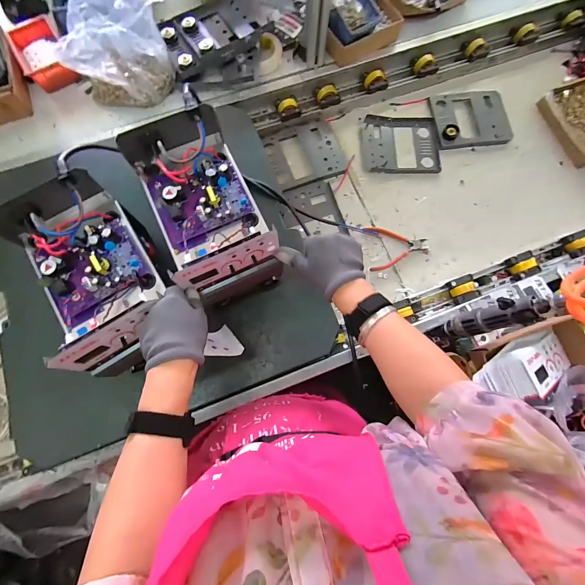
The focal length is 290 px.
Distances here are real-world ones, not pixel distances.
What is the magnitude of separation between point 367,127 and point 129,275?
2.172ft

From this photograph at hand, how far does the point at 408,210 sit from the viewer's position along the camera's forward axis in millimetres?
701

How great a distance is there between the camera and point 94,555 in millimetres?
253

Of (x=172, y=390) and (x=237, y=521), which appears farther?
(x=172, y=390)

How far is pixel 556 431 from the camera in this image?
0.776ft

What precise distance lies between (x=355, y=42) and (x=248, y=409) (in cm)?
80.0

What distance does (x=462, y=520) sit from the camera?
0.601ft

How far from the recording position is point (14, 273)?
54.7 cm

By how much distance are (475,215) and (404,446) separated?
25.12 inches

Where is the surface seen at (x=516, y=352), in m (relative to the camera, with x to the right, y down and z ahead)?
(0.371, 0.099, 0.488)

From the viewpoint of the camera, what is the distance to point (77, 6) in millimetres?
499

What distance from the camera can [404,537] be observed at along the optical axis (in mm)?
180

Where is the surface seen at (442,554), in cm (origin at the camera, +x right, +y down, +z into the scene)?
(8.7, 15.1, 17.1)

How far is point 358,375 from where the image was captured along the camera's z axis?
0.540 metres

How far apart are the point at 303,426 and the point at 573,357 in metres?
0.524

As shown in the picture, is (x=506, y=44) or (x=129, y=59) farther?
(x=506, y=44)

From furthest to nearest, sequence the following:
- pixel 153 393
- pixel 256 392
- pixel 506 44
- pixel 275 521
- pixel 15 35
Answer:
1. pixel 506 44
2. pixel 15 35
3. pixel 256 392
4. pixel 153 393
5. pixel 275 521

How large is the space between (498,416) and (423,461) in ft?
0.228

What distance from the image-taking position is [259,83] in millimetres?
677

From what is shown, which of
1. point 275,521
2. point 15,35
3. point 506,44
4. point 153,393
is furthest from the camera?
point 506,44

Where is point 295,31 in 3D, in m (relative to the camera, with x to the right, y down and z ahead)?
(0.007, -0.600, 0.678)

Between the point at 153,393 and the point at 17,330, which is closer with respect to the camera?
the point at 153,393

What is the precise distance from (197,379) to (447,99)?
896mm
